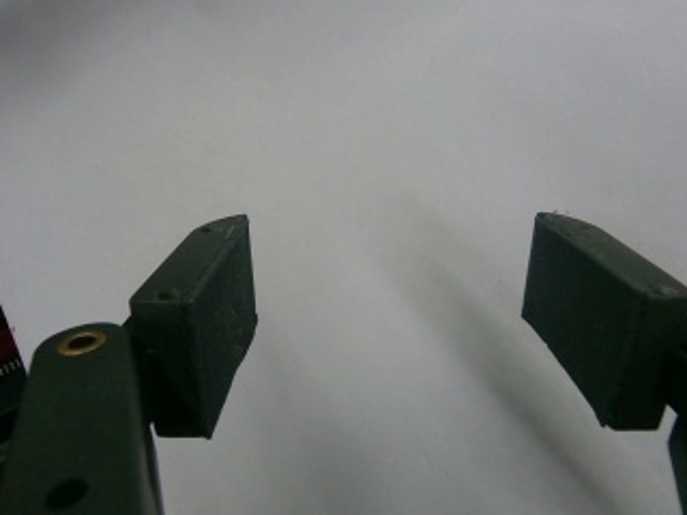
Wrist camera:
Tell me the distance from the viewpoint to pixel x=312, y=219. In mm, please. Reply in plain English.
That's 177 millimetres.
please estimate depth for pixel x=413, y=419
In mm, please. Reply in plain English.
It's 139 millimetres away.
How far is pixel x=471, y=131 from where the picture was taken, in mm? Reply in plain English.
Pixel x=471, y=131 sits about 171 millimetres away.
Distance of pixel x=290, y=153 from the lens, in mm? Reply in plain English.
The camera is 193 millimetres from pixel x=290, y=153.
